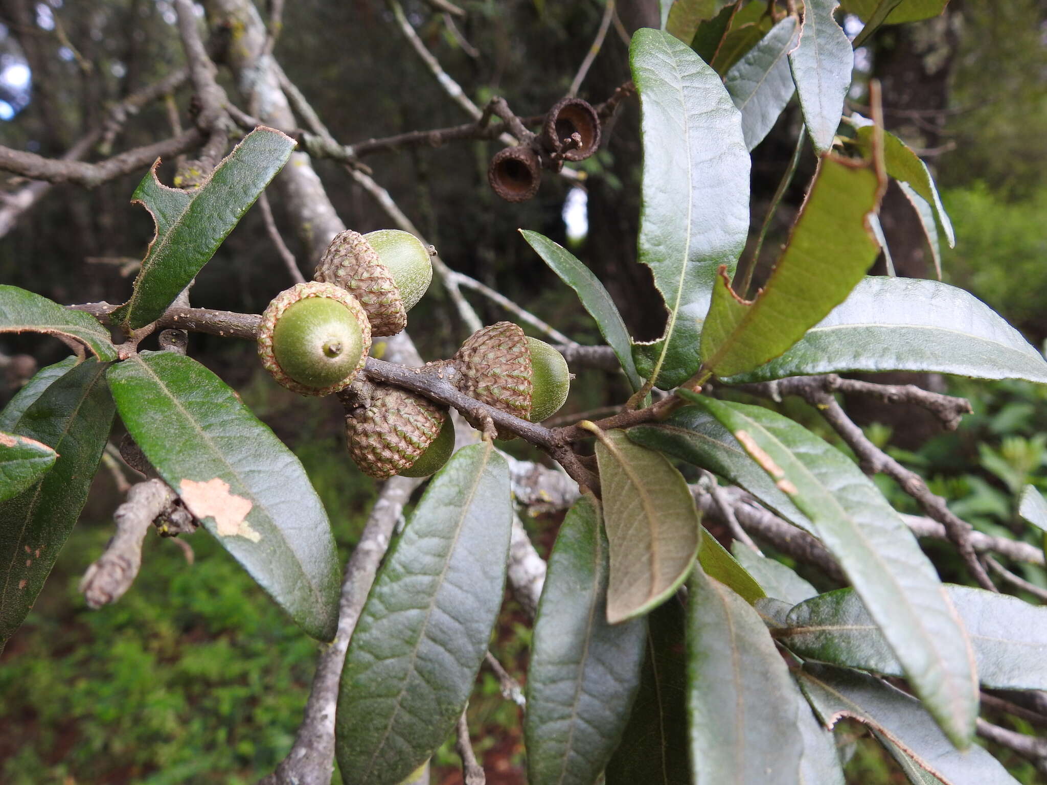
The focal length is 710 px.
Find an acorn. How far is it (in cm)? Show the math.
Location: (512, 373)
Edges: (459, 350), (566, 398)
Size in the image = sqrt((566 - 459)**2 + (398 - 350)**2) = 117 px
True size ~ 1.9 cm
Depth = focal length * true size / size in the image = 710 * 1.9 / 117 = 11.5 cm
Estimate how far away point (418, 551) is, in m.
0.082
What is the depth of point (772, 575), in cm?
12.1
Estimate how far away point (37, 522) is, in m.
0.095
